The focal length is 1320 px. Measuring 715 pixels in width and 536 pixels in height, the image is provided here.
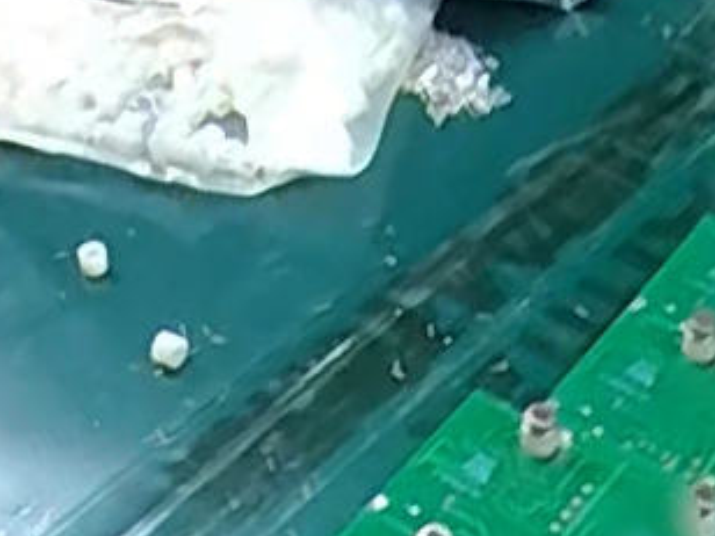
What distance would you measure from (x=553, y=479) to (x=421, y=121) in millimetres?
181

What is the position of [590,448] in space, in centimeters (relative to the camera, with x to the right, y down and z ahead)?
(6.2, 4.9, 37.1)

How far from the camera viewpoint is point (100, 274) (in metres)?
0.444

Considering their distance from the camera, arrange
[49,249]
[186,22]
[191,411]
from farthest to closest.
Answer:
[186,22]
[49,249]
[191,411]

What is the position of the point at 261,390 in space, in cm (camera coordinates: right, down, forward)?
(-2.9, 3.7, 40.2)

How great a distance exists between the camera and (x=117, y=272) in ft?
1.452

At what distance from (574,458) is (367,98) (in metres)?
0.186

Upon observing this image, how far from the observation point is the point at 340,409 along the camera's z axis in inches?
15.59

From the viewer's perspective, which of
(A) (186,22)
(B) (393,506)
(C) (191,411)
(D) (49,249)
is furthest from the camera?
(A) (186,22)

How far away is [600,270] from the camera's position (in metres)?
0.441

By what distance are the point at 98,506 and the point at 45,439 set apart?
3.1 cm

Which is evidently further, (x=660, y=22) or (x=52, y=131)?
(x=660, y=22)

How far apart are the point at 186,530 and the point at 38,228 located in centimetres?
15.3

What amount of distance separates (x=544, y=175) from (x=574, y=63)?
0.254 feet

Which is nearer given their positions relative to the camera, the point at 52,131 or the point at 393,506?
the point at 393,506

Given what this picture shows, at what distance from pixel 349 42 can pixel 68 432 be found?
0.681 feet

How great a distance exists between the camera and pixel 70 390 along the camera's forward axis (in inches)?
15.65

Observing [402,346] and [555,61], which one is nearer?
[402,346]

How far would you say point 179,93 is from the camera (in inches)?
19.68

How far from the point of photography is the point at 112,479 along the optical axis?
0.373 metres

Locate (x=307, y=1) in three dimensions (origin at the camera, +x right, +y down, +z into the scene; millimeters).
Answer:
(-20, -107, 528)

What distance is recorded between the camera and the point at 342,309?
0.428 meters

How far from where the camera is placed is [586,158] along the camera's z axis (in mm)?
488
